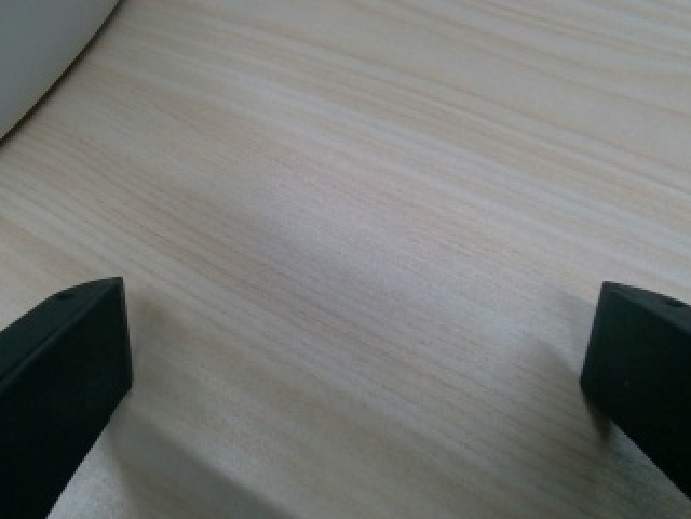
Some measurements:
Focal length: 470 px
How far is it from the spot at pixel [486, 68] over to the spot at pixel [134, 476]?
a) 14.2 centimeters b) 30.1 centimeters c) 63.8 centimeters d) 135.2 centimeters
a

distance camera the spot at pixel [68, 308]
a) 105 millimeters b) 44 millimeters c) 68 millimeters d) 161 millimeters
c

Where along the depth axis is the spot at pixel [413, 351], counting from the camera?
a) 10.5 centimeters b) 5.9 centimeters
a

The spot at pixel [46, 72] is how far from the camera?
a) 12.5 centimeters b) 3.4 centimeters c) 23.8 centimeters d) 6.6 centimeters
a

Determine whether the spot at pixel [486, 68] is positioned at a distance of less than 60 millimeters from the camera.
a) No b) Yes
a

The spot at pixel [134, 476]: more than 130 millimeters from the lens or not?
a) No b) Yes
a

